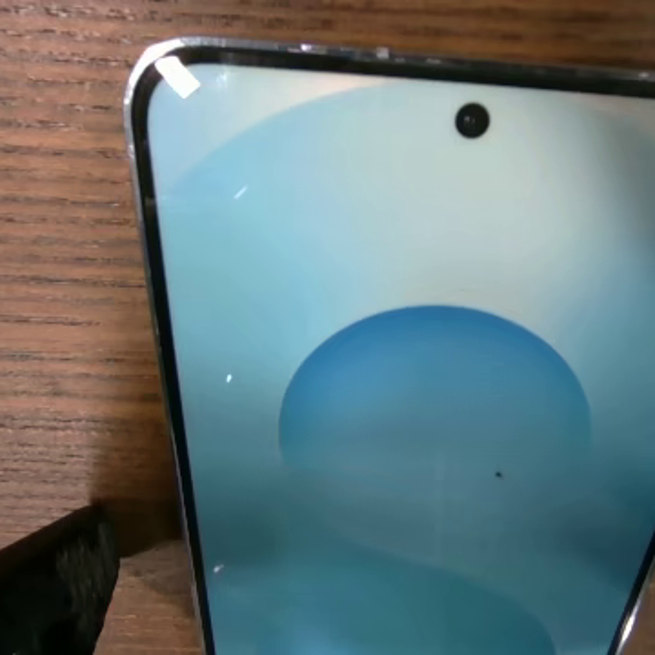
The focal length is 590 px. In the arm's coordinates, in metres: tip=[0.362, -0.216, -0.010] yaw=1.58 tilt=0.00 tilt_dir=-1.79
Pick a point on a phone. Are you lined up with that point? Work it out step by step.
Phone: at (461, 239)
Going straight down, the gripper lands at: (401, 537)
Offset right in the picture: about 0.006 m
Offset up in the picture: about 0.052 m
Picture right, in the arm's axes = (cos(yaw), sin(yaw)) = (cos(1.58), sin(1.58)) = (-0.009, 1.000)
Picture up, in the arm's axes = (-sin(yaw), cos(yaw)) = (-1.000, -0.009)
Move = offset right * picture right + offset up * picture up = 0.006 * (-0.009, 1.000) + 0.052 * (-1.000, -0.009) = (-0.052, 0.006) m
Goal = tip + move = (0.362, -0.216) + (-0.052, 0.006) = (0.310, -0.210) m
Distance to move = sqrt((-0.052)^2 + 0.006^2) = 0.052 m
Lined up (within 0.02 m)? 0.052 >= 0.02, so no
